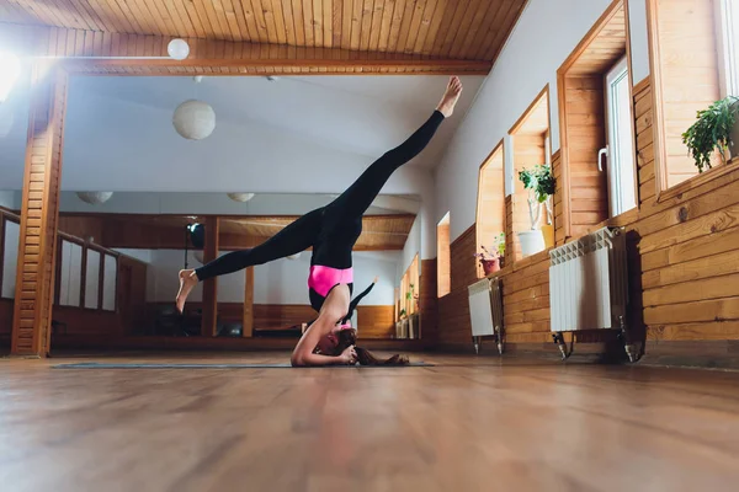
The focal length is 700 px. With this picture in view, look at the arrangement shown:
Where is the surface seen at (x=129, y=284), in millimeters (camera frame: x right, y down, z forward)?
(-4901, 794, 14227)

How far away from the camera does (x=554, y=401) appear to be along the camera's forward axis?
4.53 ft

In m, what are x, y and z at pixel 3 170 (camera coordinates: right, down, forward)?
(-5.47, -1.13, 10.39)

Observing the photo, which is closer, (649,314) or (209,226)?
(649,314)

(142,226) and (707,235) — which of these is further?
(142,226)

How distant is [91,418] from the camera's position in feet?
3.49

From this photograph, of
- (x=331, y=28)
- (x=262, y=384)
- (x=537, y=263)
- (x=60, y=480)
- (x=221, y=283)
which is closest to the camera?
(x=60, y=480)

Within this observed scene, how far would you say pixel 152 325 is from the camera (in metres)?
14.1

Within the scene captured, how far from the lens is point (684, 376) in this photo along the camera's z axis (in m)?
2.42

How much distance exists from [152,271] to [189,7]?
919cm

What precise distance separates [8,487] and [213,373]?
2.50 meters

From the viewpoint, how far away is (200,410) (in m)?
1.20

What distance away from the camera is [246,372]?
3.14 meters

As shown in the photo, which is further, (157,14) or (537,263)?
(157,14)

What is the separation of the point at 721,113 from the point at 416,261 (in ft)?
33.1

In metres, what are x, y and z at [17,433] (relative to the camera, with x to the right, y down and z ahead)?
(-0.45, 0.24, 0.89)

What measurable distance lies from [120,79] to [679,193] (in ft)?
29.0

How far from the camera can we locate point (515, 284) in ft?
20.2

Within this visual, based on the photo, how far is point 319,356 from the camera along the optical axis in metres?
3.75

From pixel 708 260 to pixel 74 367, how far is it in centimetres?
330

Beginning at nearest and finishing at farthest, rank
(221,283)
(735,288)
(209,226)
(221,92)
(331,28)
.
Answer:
(735,288), (331,28), (221,92), (209,226), (221,283)

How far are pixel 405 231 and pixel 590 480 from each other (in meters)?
14.5

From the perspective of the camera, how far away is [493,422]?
3.26 feet
